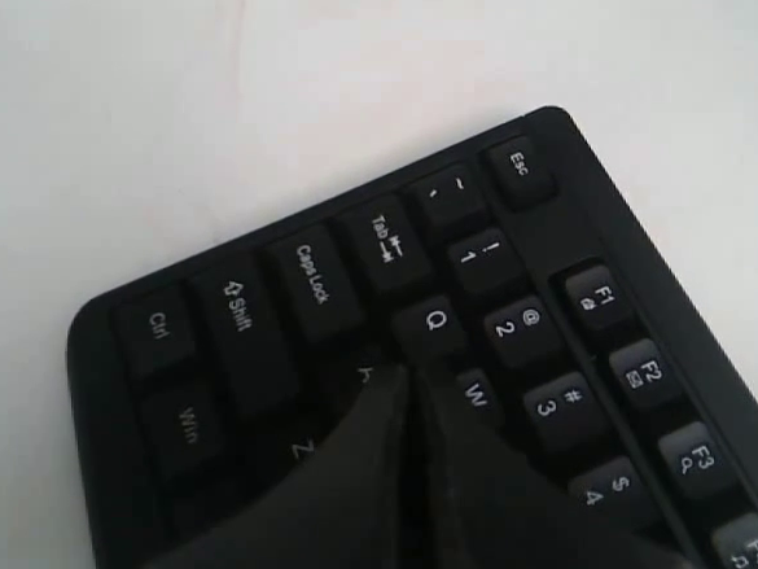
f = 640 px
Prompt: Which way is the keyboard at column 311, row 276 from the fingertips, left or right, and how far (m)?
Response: 0.022 meters left

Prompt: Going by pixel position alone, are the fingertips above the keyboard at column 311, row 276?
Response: no

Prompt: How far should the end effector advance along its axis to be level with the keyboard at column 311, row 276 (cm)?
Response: 4.1 centimeters

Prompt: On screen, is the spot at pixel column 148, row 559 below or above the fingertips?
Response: below

